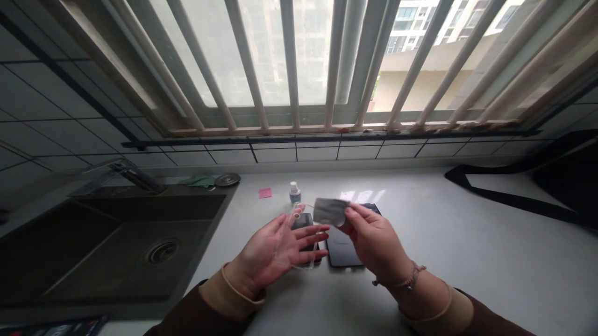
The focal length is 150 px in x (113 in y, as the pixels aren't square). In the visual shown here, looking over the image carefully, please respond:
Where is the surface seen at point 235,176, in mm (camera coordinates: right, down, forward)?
(-253, 38, 554)

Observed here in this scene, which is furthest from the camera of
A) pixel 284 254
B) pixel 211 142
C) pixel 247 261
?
pixel 211 142

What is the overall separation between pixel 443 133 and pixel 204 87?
753.7 cm

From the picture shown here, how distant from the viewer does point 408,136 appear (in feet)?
1.634

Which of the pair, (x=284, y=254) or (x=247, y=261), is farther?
(x=284, y=254)

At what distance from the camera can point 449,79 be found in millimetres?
380

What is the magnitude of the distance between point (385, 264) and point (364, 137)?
0.434 meters

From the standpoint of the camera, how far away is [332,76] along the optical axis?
36.8 cm

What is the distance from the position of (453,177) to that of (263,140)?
679 millimetres

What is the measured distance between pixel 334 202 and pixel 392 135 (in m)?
0.388

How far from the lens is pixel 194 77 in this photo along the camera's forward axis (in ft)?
14.529

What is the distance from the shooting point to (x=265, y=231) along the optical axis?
0.841 ft

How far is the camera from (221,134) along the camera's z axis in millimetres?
472

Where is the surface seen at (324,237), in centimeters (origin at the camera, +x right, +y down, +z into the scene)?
(4.1, 18.1, 29.5)

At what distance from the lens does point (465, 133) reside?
0.493 m

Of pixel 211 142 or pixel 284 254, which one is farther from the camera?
pixel 211 142

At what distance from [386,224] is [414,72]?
47.3cm

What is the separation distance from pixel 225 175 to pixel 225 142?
6.55 inches

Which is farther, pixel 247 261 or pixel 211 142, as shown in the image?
pixel 211 142

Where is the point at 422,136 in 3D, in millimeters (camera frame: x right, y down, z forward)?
(397, -145, 501)

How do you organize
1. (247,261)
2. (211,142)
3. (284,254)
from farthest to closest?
(211,142) > (284,254) > (247,261)

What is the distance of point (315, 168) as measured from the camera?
1.911 ft

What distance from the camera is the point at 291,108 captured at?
0.423 metres
